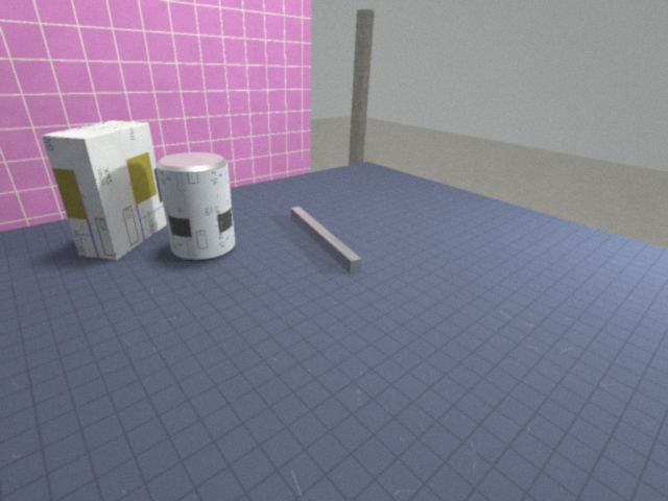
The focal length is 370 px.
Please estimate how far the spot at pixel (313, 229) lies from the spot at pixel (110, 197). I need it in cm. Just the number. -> 23.3
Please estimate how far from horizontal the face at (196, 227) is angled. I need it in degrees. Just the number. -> 90
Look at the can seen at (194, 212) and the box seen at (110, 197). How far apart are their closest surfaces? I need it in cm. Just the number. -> 4.4
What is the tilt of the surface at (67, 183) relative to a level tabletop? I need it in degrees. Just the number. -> 90
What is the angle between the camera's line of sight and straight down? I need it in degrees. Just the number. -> 63
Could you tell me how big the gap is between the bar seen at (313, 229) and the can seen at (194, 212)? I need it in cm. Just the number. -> 9.7
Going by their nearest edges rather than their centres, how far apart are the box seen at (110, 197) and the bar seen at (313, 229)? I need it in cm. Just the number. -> 17.3
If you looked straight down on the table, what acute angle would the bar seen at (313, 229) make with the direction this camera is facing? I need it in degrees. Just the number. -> 29
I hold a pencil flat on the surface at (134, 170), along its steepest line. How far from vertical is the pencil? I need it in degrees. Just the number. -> 0
